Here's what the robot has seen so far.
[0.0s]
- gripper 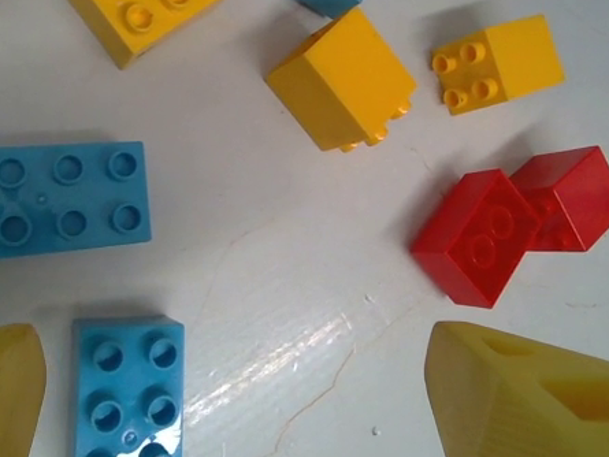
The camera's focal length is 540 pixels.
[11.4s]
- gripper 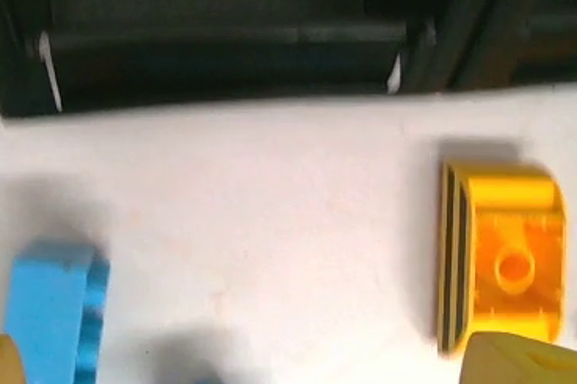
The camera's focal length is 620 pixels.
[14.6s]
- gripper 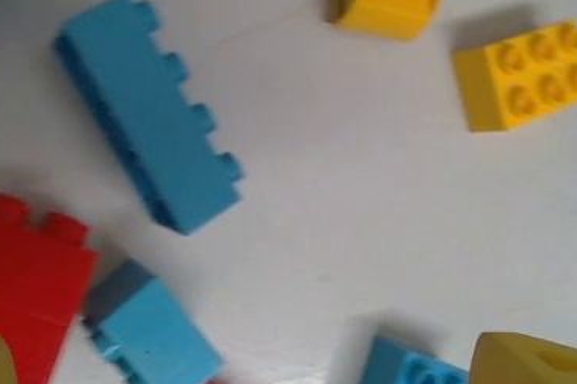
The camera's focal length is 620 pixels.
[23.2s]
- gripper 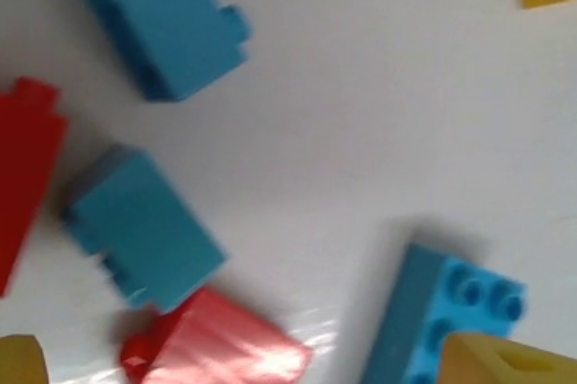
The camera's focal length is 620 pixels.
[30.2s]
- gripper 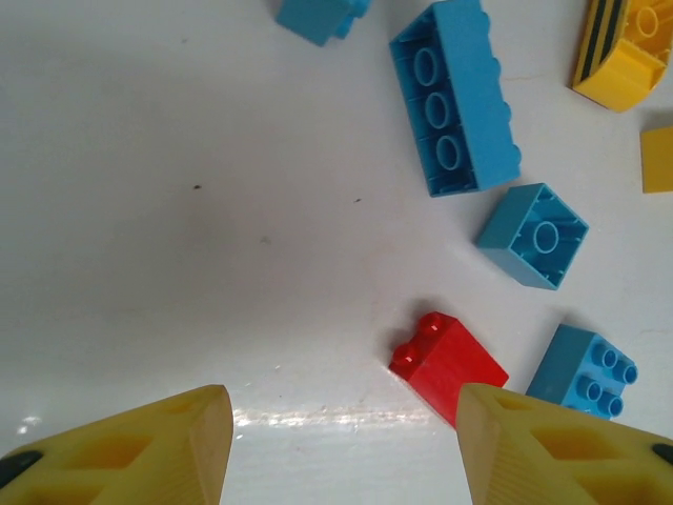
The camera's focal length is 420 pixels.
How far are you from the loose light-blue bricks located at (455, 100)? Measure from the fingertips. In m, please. Approx. 0.109 m
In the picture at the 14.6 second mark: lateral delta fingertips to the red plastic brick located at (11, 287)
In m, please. Left by 0.054 m
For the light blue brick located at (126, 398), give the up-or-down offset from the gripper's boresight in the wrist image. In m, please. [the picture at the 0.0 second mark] Down by 0.060 m
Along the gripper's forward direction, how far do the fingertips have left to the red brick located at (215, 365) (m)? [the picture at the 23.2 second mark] Approx. 0.045 m
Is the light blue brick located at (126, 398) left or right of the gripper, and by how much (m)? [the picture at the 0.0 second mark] Left by 0.030 m
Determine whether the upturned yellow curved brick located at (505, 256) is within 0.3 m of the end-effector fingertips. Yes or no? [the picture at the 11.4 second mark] Yes
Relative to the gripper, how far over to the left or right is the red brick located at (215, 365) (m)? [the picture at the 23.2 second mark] Left by 0.006 m
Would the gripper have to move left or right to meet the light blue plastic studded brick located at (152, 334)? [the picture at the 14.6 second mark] Left
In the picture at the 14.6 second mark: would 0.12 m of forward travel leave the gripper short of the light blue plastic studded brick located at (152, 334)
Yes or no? No
